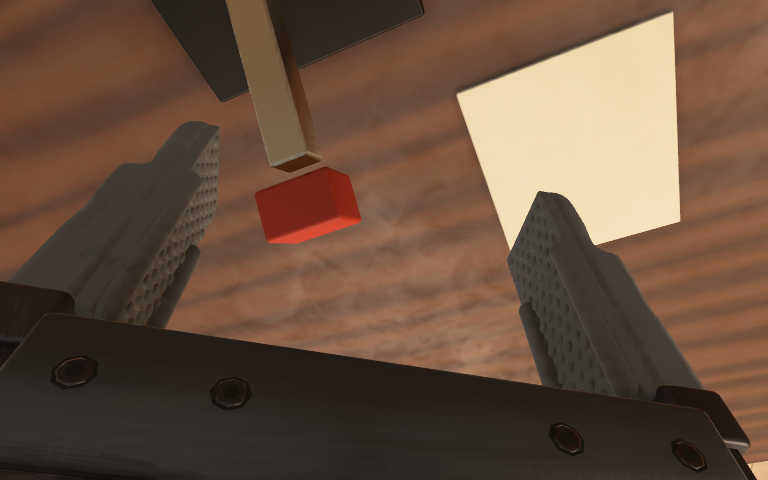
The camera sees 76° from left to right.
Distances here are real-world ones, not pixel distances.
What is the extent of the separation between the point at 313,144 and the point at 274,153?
1.7 centimetres

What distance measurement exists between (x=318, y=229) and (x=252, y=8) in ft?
0.315

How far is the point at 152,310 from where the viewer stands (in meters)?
0.106

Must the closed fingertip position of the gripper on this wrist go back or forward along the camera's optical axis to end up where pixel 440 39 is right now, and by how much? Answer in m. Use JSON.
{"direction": "forward", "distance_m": 0.143}

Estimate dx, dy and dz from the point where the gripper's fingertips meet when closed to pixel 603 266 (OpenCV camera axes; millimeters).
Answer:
(56, 19, -33)

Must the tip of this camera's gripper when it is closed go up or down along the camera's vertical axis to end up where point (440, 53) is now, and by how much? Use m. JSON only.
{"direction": "up", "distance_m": 0.101}

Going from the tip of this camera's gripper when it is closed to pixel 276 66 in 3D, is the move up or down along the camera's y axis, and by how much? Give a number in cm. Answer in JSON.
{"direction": "up", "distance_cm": 5.8}

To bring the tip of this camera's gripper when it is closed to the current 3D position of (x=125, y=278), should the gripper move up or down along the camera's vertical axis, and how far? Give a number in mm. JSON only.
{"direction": "down", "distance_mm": 19}

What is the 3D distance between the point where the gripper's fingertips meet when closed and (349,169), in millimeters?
210

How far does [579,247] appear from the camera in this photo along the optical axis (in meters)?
0.127

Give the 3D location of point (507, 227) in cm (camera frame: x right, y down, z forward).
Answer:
(9.7, -1.0, 39.0)

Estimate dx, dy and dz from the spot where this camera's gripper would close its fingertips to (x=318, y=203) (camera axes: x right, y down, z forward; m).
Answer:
(-0.023, -0.001, 0.038)

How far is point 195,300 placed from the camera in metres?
0.454

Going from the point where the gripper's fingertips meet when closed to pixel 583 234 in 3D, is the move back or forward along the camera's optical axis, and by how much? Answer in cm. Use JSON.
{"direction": "back", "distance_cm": 2.0}

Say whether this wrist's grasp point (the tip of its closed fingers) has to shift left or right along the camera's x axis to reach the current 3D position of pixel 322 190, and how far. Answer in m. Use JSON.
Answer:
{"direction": "left", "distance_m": 0.021}

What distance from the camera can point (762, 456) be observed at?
25.94 inches

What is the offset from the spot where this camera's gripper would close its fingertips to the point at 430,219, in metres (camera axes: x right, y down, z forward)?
(0.039, -0.003, 0.236)

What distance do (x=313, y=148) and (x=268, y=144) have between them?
0.018 metres

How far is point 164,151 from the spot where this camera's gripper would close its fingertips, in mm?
61

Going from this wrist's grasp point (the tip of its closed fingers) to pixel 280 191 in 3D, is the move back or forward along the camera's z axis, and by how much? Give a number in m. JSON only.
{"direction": "forward", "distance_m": 0.043}
